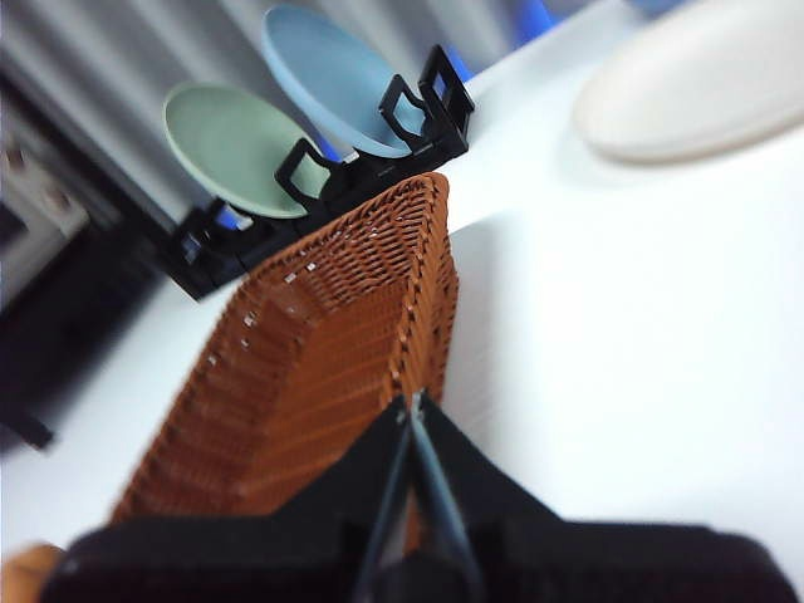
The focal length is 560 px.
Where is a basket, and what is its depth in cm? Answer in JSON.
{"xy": [336, 327], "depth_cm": 41.9}
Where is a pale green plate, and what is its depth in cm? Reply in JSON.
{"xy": [230, 138], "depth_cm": 63.8}
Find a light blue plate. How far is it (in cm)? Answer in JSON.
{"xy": [331, 74], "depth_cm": 58.7}
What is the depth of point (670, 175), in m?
0.33
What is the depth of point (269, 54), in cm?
51.2
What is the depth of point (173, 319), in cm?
72.8
